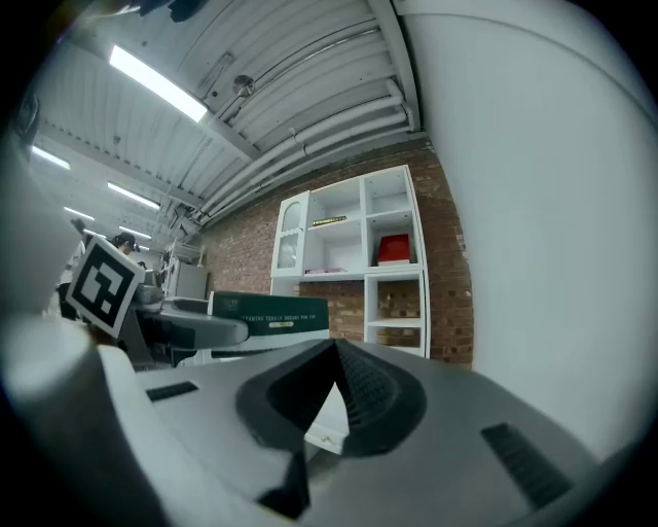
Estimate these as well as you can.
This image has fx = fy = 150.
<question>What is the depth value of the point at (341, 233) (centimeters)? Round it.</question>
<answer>~107cm.</answer>
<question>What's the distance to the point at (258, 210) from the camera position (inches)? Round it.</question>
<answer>~78in.</answer>
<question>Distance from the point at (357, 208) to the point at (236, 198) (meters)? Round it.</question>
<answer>~1.96m.</answer>
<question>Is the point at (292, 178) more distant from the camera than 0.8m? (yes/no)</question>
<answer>Yes.</answer>
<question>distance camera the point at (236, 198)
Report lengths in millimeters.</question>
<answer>~2064mm.</answer>
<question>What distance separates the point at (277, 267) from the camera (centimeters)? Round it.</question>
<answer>~108cm.</answer>
